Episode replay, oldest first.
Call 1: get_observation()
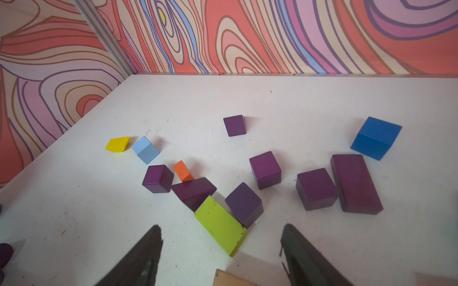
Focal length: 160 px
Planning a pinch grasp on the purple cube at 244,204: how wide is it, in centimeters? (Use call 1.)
~3.9 centimeters
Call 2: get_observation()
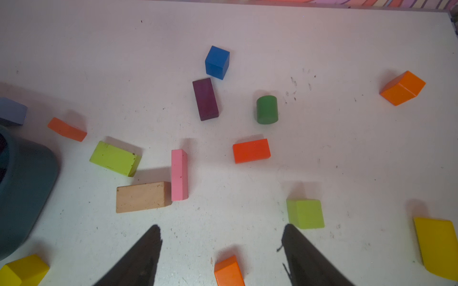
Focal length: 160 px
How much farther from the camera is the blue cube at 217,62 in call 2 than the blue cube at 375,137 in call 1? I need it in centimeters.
6.8 centimeters
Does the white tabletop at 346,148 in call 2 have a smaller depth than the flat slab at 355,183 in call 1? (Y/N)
N
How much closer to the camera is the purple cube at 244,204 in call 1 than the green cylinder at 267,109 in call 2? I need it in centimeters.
5.5 centimeters
